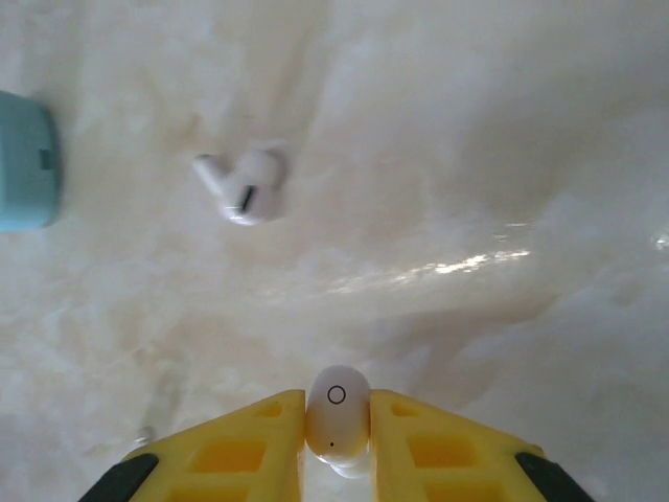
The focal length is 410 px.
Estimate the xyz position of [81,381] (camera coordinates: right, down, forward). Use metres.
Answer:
(-0.117, 0.058, 0.187)

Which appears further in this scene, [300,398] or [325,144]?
[325,144]

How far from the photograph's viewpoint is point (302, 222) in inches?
4.83

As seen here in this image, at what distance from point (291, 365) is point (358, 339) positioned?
0.026m

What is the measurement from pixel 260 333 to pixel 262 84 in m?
0.078

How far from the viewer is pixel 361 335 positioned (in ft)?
0.383

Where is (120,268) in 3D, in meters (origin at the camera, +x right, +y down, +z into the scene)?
(-0.087, 0.005, 0.166)

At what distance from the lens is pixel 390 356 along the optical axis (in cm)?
11.3

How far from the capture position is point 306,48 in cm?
11.7

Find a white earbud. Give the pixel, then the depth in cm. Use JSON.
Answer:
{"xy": [337, 420], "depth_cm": 8.8}

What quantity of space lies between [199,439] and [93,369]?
0.142m

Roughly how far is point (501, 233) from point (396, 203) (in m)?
0.027

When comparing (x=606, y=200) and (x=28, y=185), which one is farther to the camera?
(x=28, y=185)

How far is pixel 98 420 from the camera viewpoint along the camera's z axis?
0.601ft

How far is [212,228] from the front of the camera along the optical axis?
0.140 m

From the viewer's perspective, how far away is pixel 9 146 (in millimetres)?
160

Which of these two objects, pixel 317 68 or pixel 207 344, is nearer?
pixel 317 68

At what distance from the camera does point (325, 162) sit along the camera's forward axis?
11.7cm
